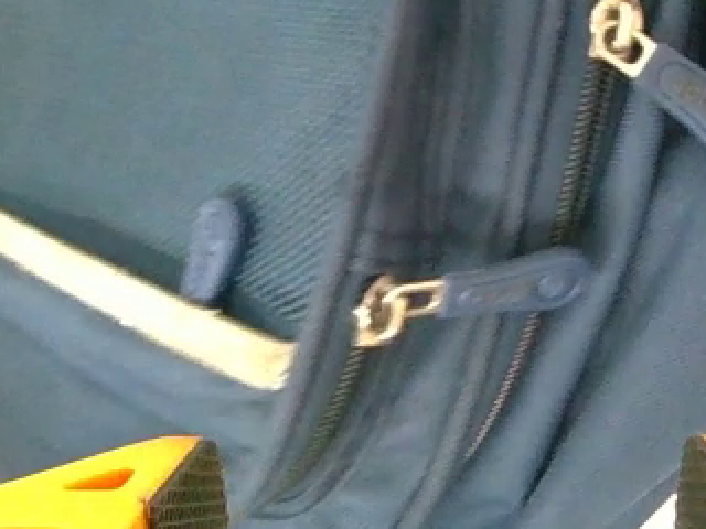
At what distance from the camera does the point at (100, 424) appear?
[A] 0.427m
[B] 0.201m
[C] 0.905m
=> [B]
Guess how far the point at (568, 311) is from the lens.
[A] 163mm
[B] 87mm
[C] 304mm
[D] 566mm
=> [A]
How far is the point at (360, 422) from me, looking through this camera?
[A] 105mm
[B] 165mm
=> [B]
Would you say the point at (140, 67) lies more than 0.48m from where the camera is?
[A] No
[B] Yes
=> [A]
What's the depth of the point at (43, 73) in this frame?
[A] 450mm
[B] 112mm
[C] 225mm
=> [C]
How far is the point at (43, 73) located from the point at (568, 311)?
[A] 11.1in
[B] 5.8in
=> [B]
